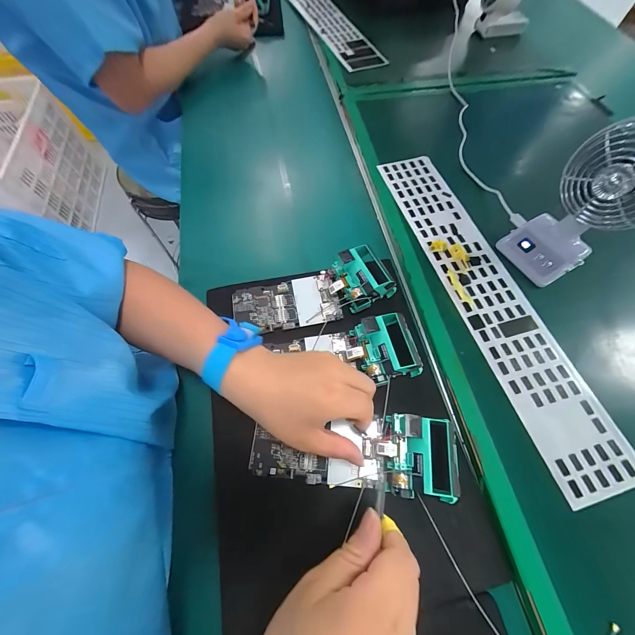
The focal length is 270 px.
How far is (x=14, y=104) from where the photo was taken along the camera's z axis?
3.634ft

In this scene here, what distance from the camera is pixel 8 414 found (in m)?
0.136

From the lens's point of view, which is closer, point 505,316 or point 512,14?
point 505,316

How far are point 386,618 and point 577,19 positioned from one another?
161.2 cm

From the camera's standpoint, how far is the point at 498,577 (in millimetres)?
231

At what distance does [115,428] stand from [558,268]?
0.472 m

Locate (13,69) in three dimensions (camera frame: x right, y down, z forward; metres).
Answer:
(-1.153, -0.943, 1.026)

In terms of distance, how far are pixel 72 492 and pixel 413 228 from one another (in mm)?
421

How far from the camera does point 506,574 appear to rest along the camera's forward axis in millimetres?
232

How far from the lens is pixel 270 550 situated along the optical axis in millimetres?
257

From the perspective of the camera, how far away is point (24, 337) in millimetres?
171

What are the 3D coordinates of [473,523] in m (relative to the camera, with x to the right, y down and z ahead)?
(0.144, 0.191, 0.251)

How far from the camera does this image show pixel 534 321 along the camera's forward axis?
0.319 meters

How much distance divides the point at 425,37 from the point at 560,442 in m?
0.769

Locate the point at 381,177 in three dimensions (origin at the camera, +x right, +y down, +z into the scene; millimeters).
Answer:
(100, -218, 421)

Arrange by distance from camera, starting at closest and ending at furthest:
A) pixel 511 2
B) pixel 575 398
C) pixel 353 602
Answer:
pixel 353 602 < pixel 575 398 < pixel 511 2

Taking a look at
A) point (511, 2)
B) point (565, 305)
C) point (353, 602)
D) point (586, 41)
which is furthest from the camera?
point (586, 41)

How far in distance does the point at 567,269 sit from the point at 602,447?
7.77 inches

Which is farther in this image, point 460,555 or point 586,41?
point 586,41

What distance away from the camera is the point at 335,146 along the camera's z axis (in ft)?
2.946

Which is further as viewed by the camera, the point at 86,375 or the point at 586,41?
the point at 586,41

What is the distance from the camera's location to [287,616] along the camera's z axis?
0.155 m

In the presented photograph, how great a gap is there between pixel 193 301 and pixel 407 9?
67.6 cm
